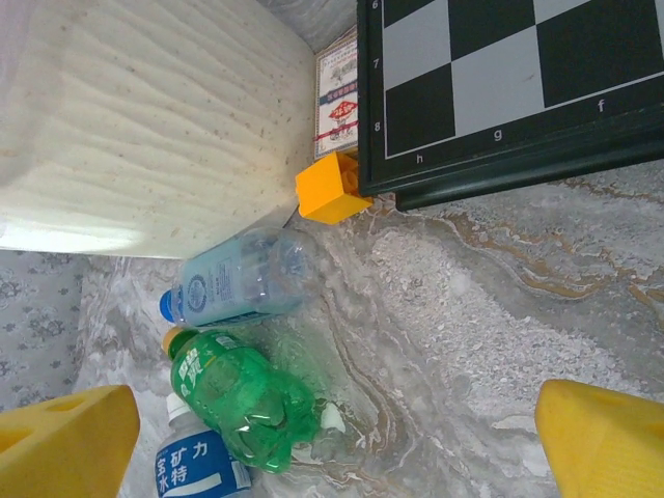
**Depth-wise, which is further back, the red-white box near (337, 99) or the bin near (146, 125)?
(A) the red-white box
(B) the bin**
A

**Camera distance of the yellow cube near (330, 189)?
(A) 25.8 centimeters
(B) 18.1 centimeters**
A

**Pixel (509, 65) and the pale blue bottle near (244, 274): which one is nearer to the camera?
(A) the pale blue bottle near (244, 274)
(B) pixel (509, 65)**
B

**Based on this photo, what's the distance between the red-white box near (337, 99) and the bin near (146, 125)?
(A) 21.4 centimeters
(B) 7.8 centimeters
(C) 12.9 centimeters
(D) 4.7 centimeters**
C

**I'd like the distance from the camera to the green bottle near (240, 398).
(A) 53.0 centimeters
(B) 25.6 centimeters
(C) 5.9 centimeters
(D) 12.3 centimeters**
B

